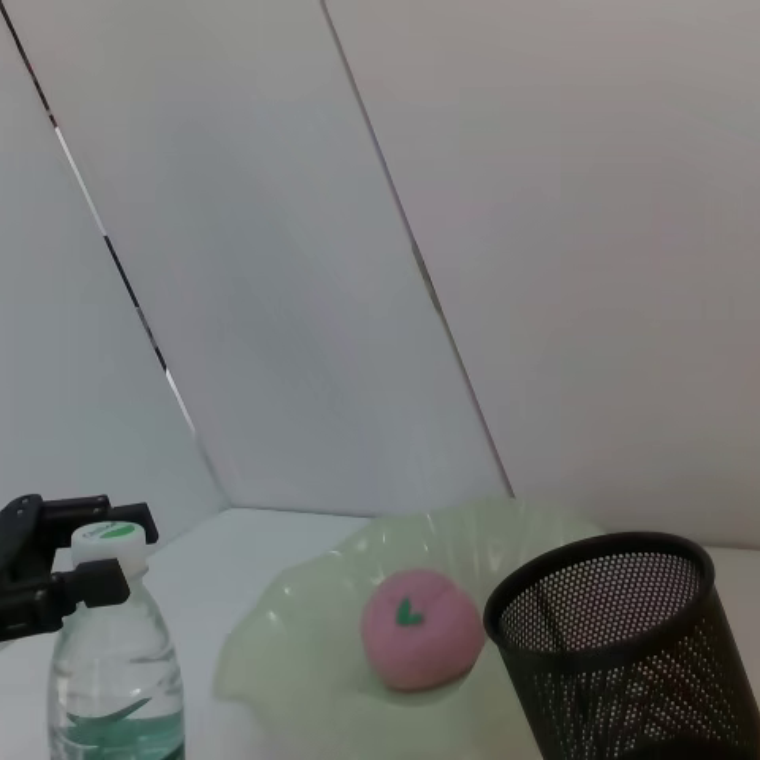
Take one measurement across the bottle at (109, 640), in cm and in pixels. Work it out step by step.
Real size ≈ 4.9 cm
Endpoints: (57, 640), (170, 640)
Apparent size = 170 - 57 = 113 px
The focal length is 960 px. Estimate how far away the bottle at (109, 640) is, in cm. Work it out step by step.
Depth = focal length × real size / apparent size = 960 × 4.9 / 113 = 41.6 cm
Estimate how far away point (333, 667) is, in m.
0.555
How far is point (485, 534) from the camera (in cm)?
59.0
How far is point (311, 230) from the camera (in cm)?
70.4
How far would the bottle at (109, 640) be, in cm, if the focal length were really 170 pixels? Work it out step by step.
Depth = focal length × real size / apparent size = 170 × 4.9 / 113 = 7.4 cm
